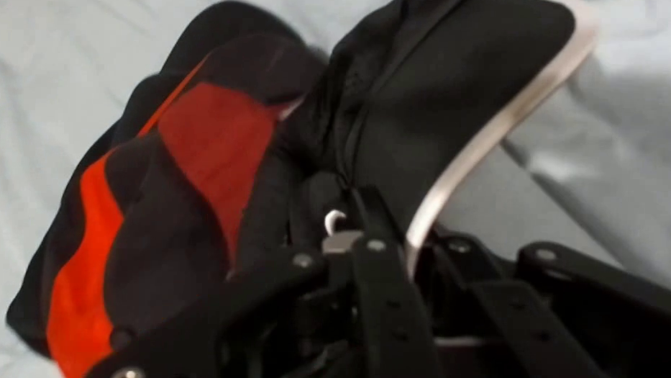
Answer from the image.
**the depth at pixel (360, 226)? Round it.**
6 in

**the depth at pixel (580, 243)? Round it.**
13 in

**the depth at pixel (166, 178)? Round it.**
12 in

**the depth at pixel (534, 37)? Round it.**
6 in

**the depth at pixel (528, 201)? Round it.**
14 in

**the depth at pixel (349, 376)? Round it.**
4 in

